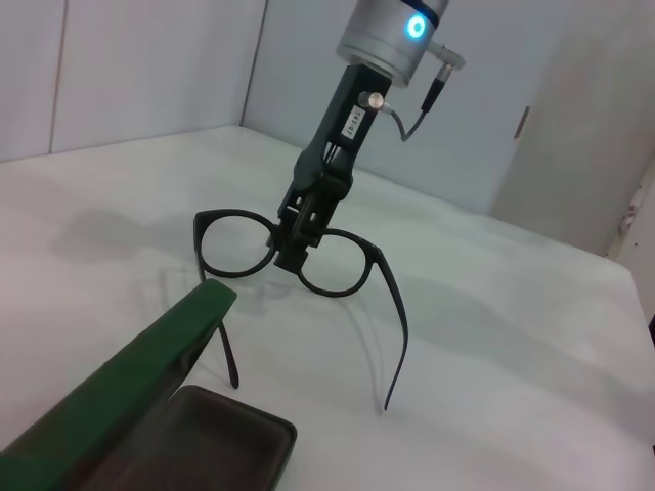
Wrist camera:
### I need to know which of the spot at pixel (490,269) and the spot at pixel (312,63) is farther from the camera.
The spot at pixel (312,63), I'd say.

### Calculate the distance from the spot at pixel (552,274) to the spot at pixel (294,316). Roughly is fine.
I get 15 inches.

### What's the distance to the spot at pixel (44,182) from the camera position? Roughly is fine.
Roughly 22 inches.

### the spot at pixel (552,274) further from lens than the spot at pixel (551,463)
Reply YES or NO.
YES.

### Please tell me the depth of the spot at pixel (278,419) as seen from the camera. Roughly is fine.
It's 13 inches away.

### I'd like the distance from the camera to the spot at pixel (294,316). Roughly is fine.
About 18 inches.

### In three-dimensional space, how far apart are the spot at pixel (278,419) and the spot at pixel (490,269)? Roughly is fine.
16 inches or so.

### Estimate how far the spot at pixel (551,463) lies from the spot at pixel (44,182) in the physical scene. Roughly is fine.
Approximately 18 inches.

